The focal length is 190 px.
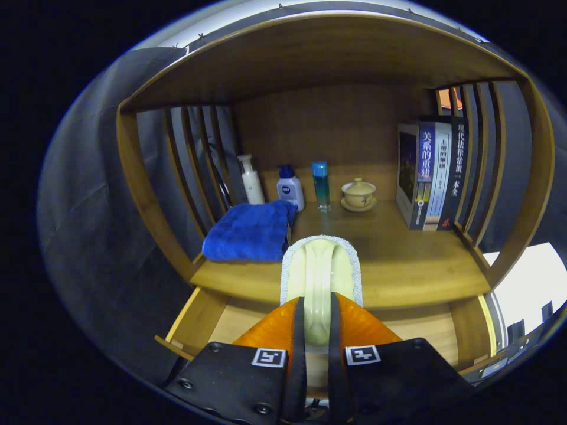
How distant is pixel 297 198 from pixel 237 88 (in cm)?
34.6

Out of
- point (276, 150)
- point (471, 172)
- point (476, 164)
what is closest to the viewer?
point (476, 164)

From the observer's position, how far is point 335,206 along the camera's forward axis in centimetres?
51.0

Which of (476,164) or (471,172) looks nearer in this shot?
(476,164)

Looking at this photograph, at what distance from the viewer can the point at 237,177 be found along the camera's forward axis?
52.2cm

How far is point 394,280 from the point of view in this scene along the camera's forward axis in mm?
244

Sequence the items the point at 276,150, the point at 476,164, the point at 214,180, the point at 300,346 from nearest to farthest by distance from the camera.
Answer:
the point at 300,346 → the point at 476,164 → the point at 214,180 → the point at 276,150

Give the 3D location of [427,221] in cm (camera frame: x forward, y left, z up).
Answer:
(31.8, -29.3, -1.8)

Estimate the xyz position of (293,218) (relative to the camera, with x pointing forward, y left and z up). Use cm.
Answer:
(42.5, -2.1, -1.4)

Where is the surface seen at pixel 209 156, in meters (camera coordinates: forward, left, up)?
(0.411, 0.177, 0.149)

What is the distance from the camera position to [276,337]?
7.7 centimetres

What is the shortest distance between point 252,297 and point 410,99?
60.0 cm

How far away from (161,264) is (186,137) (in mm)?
733

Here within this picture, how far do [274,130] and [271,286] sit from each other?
1.419ft

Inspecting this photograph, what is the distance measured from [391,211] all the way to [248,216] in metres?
0.346

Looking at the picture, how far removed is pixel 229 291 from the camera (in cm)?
29.8

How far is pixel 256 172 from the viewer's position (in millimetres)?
514

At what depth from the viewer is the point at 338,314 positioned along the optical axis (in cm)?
9.4

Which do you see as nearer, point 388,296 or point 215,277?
point 388,296

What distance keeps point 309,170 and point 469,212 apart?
0.412m

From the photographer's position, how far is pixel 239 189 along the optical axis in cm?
52.9

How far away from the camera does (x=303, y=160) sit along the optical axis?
505 millimetres

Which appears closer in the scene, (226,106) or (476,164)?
(476,164)
